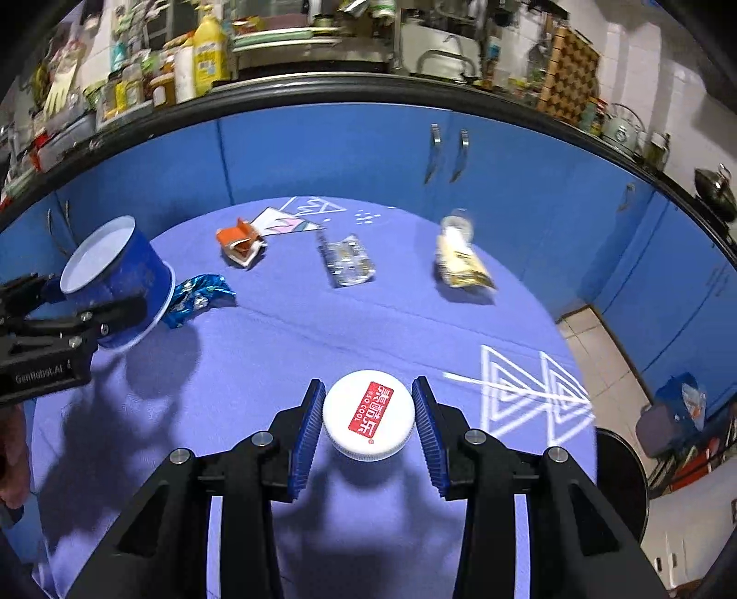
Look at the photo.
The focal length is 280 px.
As far as I can tell, point column 296, row 216 is 35.7 cm from the camera.
The front-to-back separation from point column 167, row 298 back to point column 166, row 396 is 2.3 cm.
Point column 449, row 435 appears at a camera distance of 8.0 cm.
The z-distance from the camera to point column 494, row 166 is 47.6 cm.
As far as I can tell, point column 259, row 210 is 36.8 cm from the camera.
